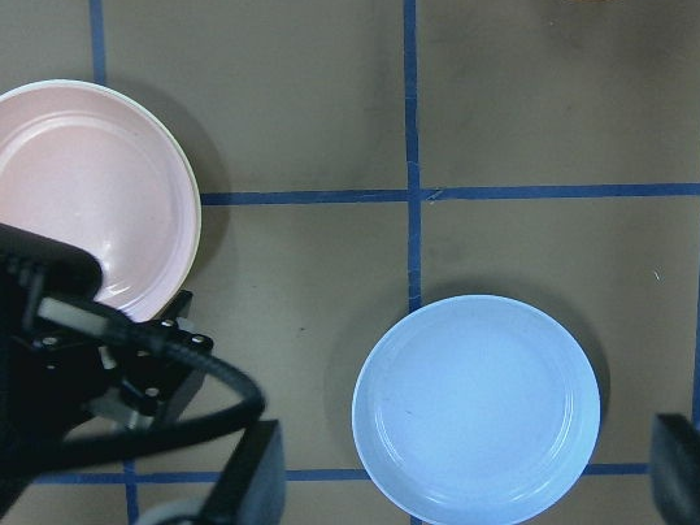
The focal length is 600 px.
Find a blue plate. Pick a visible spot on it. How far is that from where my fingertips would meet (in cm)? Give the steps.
Where the fingertips would meet: pixel (463, 435), depth ≈ 16.0 cm
Blue plate: pixel (477, 398), depth ≈ 50.9 cm
Forward = object depth - fingertip depth = 50.9 - 16.0 = 34.9 cm
Right of the fingertips ≈ 3.5 cm
Down from the fingertips ≈ 10.0 cm
Straight-line distance = sqrt(forward^2 + right^2 + down^2) = sqrt(34.9^2 + 3.5^2 + 10.0^2) = 36.5 cm
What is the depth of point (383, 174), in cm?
48.8
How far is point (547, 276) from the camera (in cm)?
49.9
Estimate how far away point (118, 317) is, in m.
0.28
